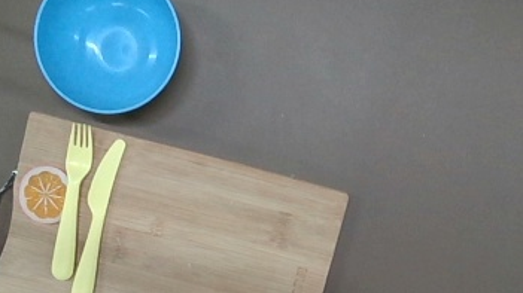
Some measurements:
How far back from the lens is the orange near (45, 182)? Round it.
23 inches from the camera.

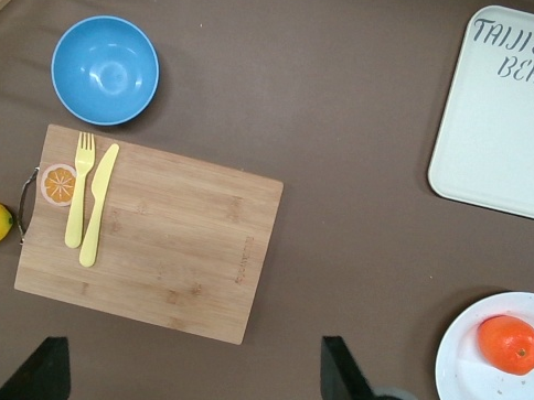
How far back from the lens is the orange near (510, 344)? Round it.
22 inches from the camera.

